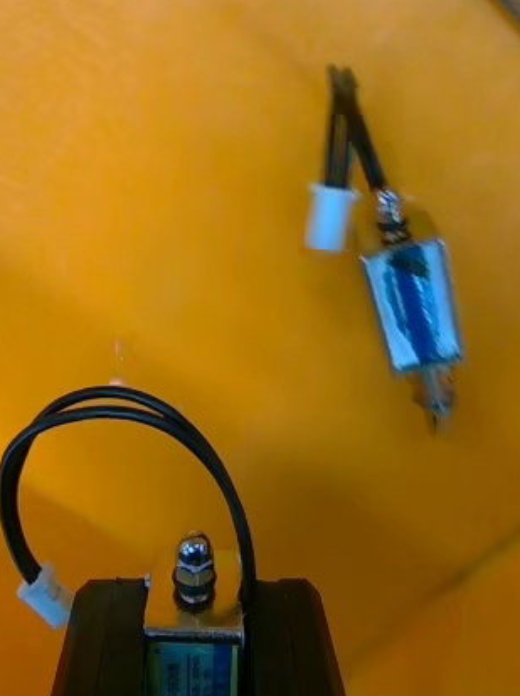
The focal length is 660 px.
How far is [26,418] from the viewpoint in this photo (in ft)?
0.55

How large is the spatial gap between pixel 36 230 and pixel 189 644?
92 millimetres

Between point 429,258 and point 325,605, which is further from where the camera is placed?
point 325,605

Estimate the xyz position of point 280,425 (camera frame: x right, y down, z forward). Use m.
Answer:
(0.005, 0.019, 0.168)

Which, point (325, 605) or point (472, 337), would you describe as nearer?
point (472, 337)

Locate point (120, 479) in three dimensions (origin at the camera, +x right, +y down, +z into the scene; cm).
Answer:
(-3.7, 3.5, 17.7)

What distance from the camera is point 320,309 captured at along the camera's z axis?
153mm

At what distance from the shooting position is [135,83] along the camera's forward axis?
0.421ft

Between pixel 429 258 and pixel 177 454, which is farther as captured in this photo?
pixel 177 454

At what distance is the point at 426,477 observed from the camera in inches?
6.91

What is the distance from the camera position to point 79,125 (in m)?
0.13

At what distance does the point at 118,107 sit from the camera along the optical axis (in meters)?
0.13

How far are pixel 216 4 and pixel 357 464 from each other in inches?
4.46

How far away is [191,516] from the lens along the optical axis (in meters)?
0.18

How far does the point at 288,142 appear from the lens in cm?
13.4

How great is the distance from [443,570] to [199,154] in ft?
0.43

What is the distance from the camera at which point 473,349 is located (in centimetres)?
15.7

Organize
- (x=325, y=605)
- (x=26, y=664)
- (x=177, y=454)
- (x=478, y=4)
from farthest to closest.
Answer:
(x=325, y=605) → (x=177, y=454) → (x=26, y=664) → (x=478, y=4)

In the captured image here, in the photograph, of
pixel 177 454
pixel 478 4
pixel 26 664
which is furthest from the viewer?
pixel 177 454

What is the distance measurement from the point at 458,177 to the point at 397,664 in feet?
0.44

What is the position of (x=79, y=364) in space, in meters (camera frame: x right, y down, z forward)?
(-0.044, 0.004, 0.160)

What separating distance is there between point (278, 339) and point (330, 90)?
0.06 metres
